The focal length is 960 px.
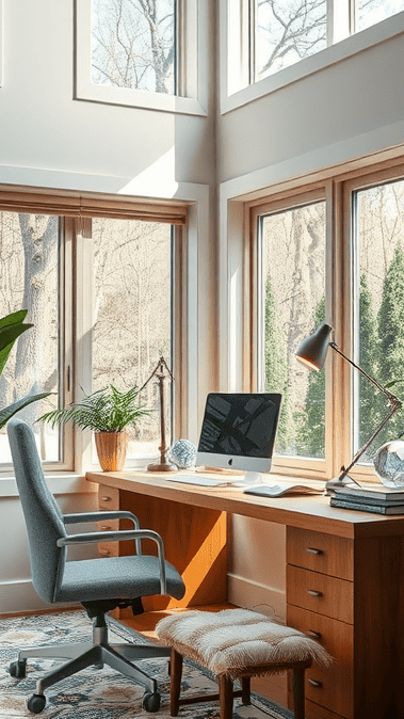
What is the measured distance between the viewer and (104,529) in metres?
4.81

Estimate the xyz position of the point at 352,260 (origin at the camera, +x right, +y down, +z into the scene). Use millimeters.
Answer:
(668, -438, 4247)

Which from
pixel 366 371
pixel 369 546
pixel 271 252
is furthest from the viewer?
pixel 271 252

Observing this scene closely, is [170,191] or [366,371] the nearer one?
[366,371]

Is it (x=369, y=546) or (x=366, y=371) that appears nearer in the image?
(x=369, y=546)

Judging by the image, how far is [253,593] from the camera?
472 centimetres

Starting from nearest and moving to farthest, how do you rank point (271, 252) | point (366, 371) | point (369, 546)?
point (369, 546) → point (366, 371) → point (271, 252)

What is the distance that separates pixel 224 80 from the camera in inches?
200

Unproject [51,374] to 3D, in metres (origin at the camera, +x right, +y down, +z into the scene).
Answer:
(-0.77, 0.08, 4.92)

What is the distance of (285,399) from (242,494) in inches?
42.6

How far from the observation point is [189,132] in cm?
512

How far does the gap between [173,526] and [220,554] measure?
1.09 ft

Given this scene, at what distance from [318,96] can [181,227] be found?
1.27 m

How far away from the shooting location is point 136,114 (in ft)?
16.3

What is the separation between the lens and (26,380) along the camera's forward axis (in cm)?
488

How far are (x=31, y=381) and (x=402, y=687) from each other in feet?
8.37

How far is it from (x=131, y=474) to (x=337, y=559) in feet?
5.72

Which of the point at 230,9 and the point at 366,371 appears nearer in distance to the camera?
the point at 366,371

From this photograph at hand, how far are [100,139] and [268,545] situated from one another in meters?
2.19

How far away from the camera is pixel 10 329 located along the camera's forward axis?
2.20 meters

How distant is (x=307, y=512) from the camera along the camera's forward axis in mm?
3202

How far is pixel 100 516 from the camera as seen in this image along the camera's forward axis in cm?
358

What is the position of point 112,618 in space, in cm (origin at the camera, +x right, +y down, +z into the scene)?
(-42, 121, 449)
